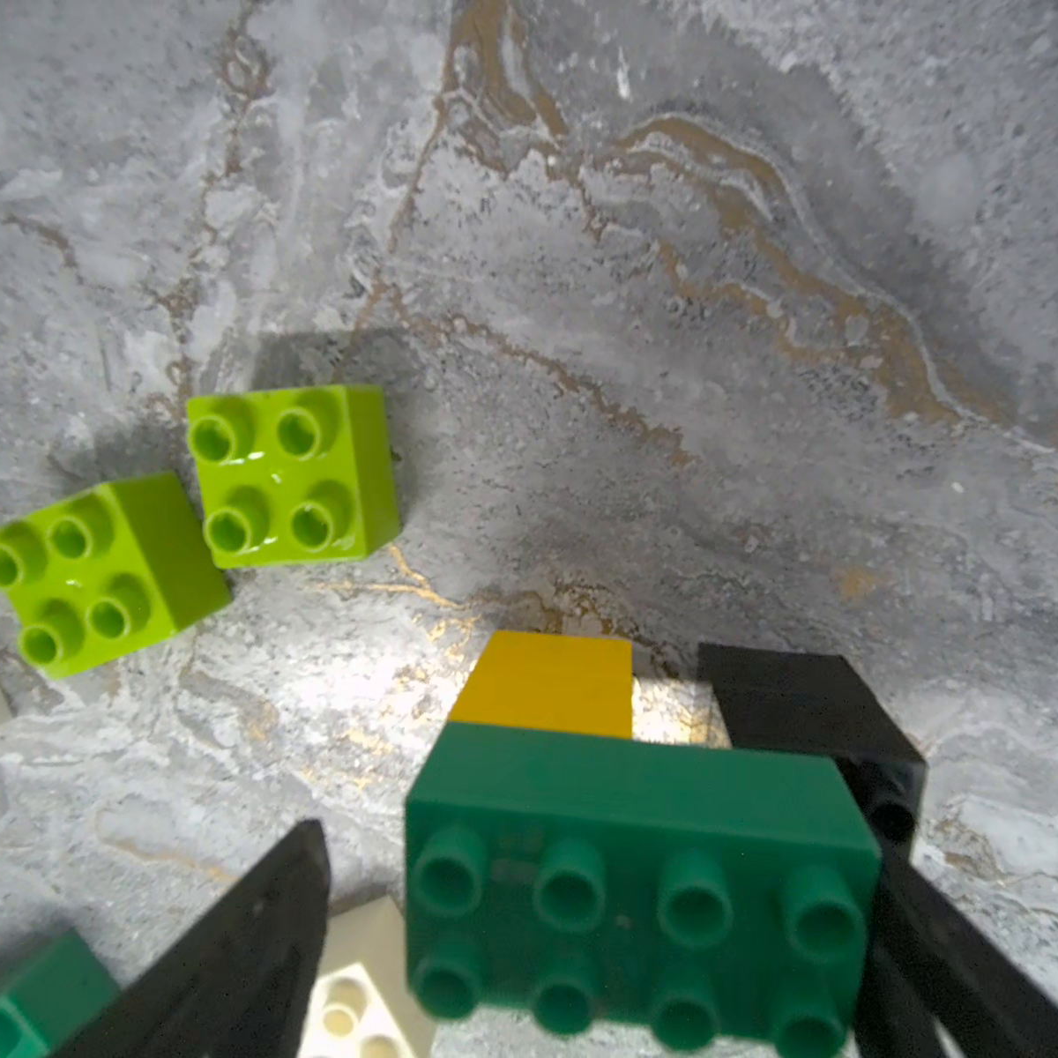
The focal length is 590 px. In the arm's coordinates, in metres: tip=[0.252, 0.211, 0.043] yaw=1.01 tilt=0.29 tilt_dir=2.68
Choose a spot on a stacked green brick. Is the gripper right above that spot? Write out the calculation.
Stacked green brick: pixel (634, 926)
Spot straight below the gripper: (587, 855)
Offset right in the image ≈ 0.006 m
Offset up in the image ≈ 0.007 m, ignoring height (the point only appears below the landing spot because of the viewpoint)
Image right, in the arm's axes = (cos(yaw), sin(yaw)) = (cos(1.01), sin(1.01)) = (0.532, 0.847)
Image up, in the arm's axes = (-sin(yaw), cos(yaw)) = (-0.847, 0.532)
Move = offset right · image right + offset up · image up = 0.006 · (0.532, 0.847) + 0.007 · (-0.847, 0.532) = (-0.003, 0.009) m
Goal = tip + move = (0.252, 0.211) + (-0.003, 0.009) = (0.249, 0.220) m
Length of the move = √((-0.003)² + 0.009²) = 0.009 m
Lined up (within 0.02 m)? 0.009 < 0.02, so yes
